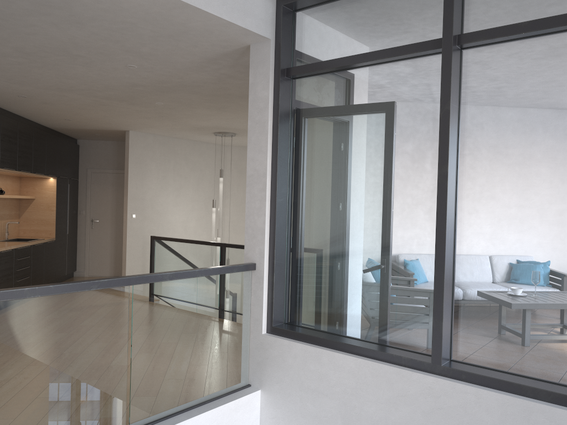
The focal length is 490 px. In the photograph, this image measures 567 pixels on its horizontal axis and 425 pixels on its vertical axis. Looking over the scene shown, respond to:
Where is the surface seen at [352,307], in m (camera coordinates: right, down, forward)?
(0.45, 0.63, 3.24)

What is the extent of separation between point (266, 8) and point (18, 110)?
15.6 feet

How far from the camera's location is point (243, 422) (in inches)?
133

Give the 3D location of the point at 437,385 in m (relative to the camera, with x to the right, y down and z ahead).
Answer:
(0.85, 0.95, 2.70)

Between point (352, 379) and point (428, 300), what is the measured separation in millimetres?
685

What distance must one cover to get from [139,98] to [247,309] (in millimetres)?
3198

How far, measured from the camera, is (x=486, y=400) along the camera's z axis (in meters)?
2.54

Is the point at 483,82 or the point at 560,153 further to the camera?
the point at 483,82

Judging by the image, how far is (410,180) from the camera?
299cm

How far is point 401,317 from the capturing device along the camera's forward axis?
9.91 feet

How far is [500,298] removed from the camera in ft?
8.72

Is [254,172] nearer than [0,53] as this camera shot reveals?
Yes

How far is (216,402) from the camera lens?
3275 mm

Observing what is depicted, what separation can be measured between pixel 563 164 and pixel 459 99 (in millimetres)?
661

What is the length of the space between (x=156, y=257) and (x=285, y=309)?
430 centimetres

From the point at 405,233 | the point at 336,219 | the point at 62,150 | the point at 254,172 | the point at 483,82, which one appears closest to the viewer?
the point at 483,82

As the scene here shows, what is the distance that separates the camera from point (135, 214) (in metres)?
8.34

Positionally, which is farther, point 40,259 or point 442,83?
point 40,259

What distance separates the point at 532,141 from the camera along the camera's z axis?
2.57 metres

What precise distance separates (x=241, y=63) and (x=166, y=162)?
5016 millimetres

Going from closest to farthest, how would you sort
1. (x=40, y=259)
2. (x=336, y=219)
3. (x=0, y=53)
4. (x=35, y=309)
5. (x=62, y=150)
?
(x=35, y=309) < (x=336, y=219) < (x=0, y=53) < (x=40, y=259) < (x=62, y=150)

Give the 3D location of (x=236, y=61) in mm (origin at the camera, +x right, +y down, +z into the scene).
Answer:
(-389, -1245, 4037)

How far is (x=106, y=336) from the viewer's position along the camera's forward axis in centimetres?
267
